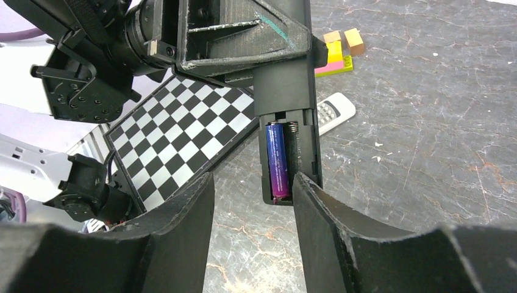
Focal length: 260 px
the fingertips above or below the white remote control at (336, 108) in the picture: below
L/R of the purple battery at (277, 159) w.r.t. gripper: right
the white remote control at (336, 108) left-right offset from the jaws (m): right: 0.136
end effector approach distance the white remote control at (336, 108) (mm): 250
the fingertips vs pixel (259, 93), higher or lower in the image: lower
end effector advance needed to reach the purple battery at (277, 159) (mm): 9
